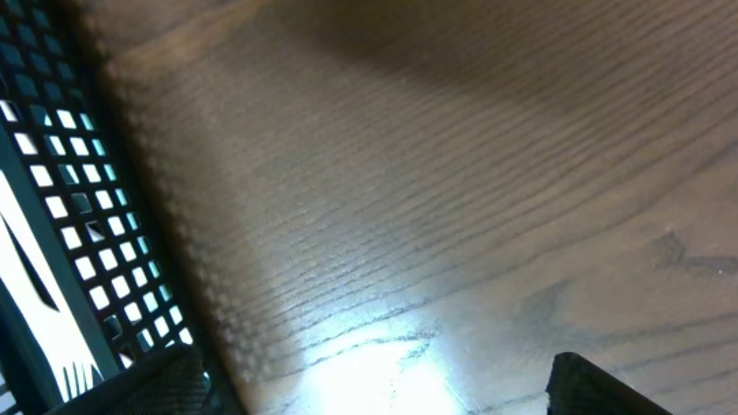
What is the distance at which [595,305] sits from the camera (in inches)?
8.76

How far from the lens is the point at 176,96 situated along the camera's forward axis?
22.2cm

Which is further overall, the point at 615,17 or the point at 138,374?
the point at 615,17

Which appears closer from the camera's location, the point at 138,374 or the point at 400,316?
the point at 138,374

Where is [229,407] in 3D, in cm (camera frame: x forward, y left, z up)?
(22.9, 7.3, -10.5)

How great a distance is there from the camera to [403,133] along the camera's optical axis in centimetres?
21.8

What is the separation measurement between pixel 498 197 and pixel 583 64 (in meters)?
0.073

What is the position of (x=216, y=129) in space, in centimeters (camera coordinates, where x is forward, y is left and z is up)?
(22.3, 7.6, 3.9)

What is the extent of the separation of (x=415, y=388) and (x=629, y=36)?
0.203 m

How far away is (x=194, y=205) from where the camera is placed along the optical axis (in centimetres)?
22.9

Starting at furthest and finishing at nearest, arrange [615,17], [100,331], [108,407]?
1. [615,17]
2. [100,331]
3. [108,407]

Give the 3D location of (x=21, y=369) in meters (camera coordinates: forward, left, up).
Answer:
(0.234, 0.186, -0.087)

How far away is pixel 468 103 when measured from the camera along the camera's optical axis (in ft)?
0.702

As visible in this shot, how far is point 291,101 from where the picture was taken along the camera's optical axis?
219mm

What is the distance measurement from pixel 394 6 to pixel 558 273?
0.503 ft

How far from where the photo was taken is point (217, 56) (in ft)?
0.717

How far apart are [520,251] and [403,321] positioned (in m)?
0.070

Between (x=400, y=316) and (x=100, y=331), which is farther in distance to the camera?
(x=400, y=316)

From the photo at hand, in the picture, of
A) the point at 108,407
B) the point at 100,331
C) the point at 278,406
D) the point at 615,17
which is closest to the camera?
the point at 108,407

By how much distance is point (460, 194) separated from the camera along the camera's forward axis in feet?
0.721

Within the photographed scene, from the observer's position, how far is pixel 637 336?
22.3cm

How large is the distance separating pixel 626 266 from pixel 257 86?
0.205 m

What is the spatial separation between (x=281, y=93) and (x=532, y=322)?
0.564 ft
